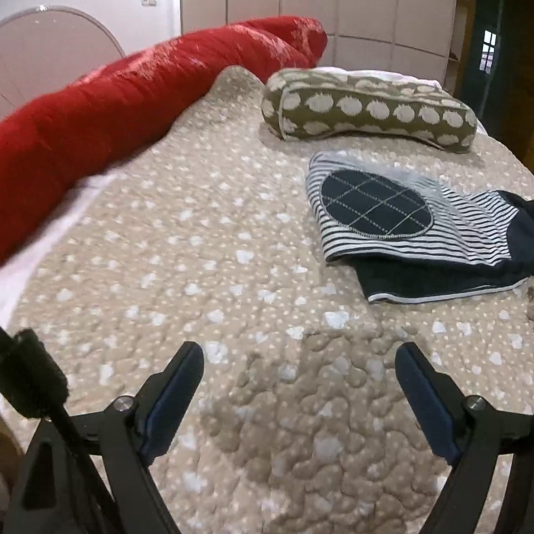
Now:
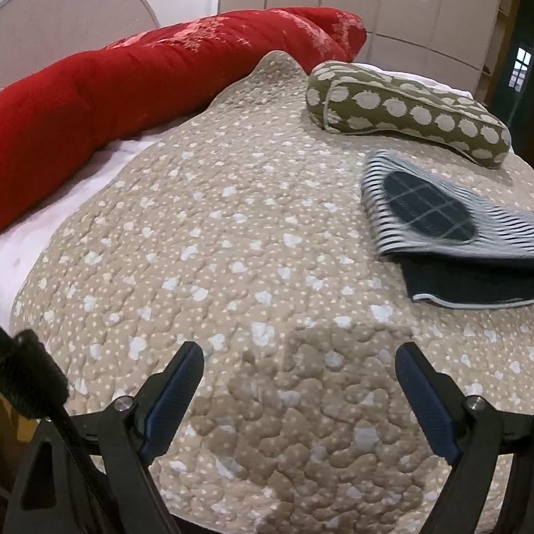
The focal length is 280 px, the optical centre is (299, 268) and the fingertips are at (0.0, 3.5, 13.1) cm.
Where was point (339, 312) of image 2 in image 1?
[292, 323]
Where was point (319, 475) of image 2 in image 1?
[284, 488]
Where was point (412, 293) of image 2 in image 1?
[367, 294]
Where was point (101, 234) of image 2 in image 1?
[72, 270]
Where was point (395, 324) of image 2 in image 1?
[352, 329]
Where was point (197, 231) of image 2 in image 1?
[156, 258]
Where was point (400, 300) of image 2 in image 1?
[357, 303]
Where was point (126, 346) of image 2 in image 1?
[97, 373]
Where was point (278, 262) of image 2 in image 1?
[230, 279]
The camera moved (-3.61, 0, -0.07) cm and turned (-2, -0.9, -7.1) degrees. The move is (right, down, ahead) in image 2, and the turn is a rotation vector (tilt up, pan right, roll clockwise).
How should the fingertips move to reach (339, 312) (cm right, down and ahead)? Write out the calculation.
Same point in image 1: (292, 323)
Lens distortion: small
With the camera's turn undone = (292, 323) rotated by (2, 0.9, 7.1) degrees = (290, 312)
Parallax in x = 290 − 339 = -49 px
Pixels from centre = 290 − 299 = -9 px
Depth = (focal length × move right − pixels from centre × move ahead) ÷ parallax = (280 × (-3.61) − (-9) × (-0.07)) ÷ (-49) = (-1010.8 − 0.63) ÷ (-49) = -1011.43 ÷ (-49) = 20.6 cm
Right of the camera = (x − centre x) × depth ÷ focal length = (339 − 299) × 20.6 ÷ 280 = 2.9 cm
Down from the camera = (y − centre y) × depth ÷ focal length = (312 − 268) × 20.6 ÷ 280 = 3.2 cm
From the fingertips = (right, down, depth) − fingertips = (2.9, 3.2, 20.6) − (0.0, 3.5, 13.1) = (2.9, -0.3, 7.5) cm
If I closed now, would that point be between the fingertips? no
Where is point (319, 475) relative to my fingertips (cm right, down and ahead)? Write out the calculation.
Same point in image 1: (284, 488)
Lens distortion: too large to triangulate
Depth ≈ 13.7 cm
Right of the camera ≈ 1.3 cm
Down from the camera ≈ 12.7 cm
From the fingertips = (right, down, depth) − fingertips = (1.3, 12.7, 13.7) − (0.0, 3.5, 13.1) = (1.3, 9.2, 0.6) cm
If I closed now, would that point be between the fingertips? no
